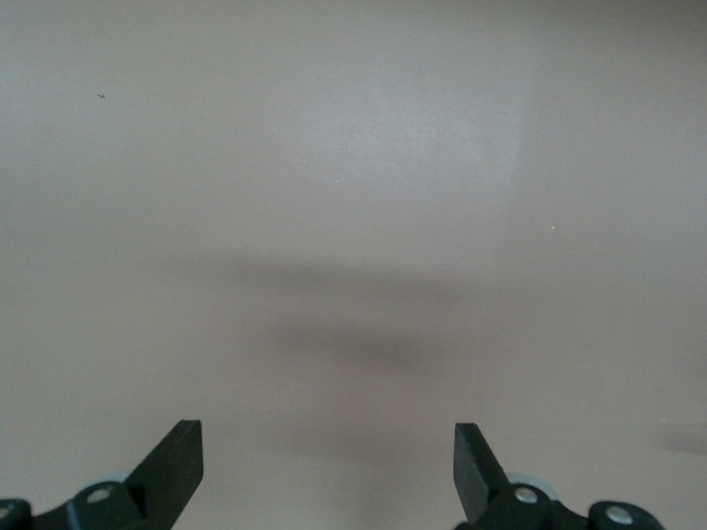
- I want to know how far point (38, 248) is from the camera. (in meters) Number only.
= 0.547
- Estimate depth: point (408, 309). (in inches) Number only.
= 21.6
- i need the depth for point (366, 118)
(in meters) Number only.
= 0.505
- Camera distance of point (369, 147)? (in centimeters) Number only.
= 51.1
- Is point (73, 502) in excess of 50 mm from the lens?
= Yes.
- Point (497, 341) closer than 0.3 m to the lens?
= No.
